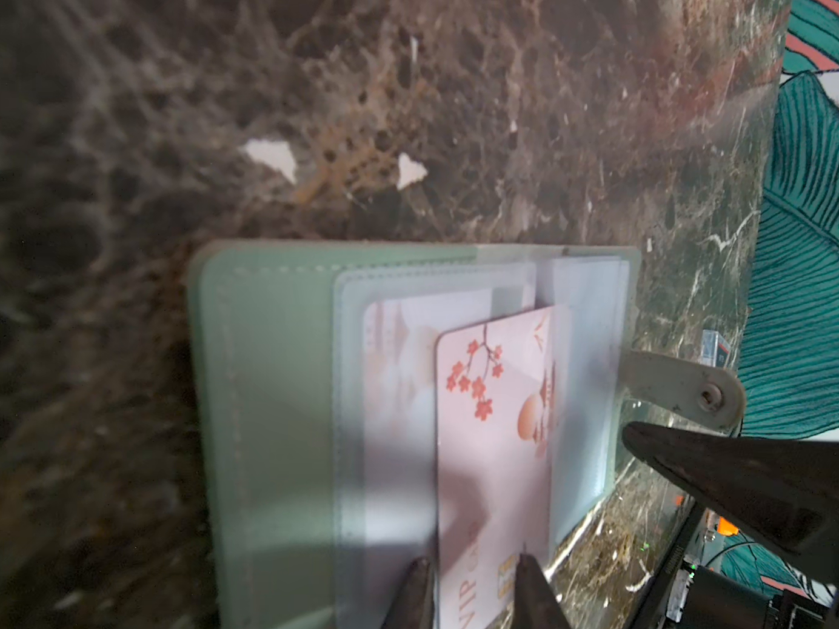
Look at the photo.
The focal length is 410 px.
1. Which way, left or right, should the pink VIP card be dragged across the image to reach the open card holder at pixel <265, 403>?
left
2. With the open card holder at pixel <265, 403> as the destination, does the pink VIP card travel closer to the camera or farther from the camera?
closer
